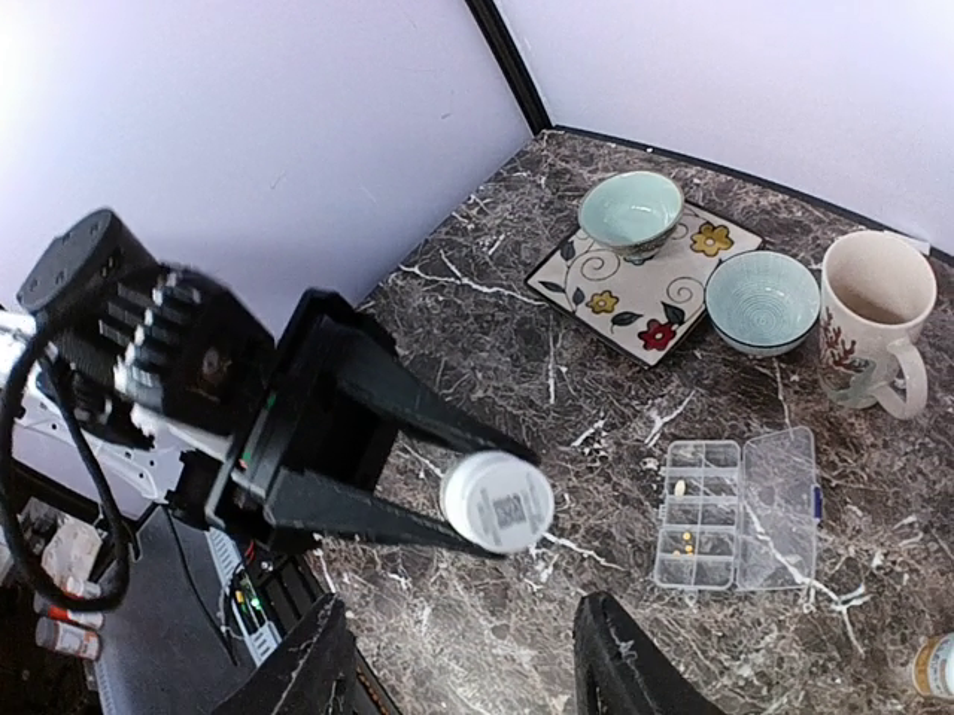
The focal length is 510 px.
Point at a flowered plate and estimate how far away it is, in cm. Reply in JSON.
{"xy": [641, 306], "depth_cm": 51.9}
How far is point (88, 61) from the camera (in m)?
0.42
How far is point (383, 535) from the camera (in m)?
0.16
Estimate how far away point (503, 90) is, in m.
0.79
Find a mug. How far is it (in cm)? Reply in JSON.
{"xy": [880, 283], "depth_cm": 31.1}
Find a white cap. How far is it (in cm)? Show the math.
Pixel: (495, 495)
Endpoints: (474, 542), (521, 459)
Apparent size = sqrt((521 - 474)**2 + (542 - 459)**2) = 95 px
True size ~ 2.6 cm
Distance from the camera = focal length * true size / apparent size = 510 * 2.6 / 95 = 14.0 cm
